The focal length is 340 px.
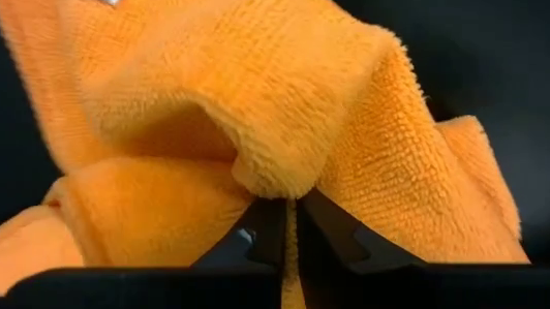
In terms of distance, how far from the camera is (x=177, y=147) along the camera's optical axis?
106mm

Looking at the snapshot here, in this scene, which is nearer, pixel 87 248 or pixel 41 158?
pixel 87 248

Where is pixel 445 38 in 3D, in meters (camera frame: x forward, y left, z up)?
(0.108, -0.054, 0.037)

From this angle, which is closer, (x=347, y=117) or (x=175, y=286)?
(x=175, y=286)

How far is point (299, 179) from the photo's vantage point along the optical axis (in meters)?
0.094

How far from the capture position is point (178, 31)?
0.296 ft

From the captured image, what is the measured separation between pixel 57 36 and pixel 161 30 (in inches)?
1.58

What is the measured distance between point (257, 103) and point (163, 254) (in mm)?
55

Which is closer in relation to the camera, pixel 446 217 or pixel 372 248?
pixel 372 248

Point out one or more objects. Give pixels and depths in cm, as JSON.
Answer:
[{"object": "orange towel", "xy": [279, 179], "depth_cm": 9.2}]

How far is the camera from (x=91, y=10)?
0.095m

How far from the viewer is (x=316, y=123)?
9.2 cm

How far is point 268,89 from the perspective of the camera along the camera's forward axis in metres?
0.089

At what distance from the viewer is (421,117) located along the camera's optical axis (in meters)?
0.097

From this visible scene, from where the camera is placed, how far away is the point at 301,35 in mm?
90

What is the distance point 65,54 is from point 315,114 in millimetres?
82

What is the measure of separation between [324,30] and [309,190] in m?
0.045

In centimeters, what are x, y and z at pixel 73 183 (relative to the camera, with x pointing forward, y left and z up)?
(10.6, 6.5, -0.9)
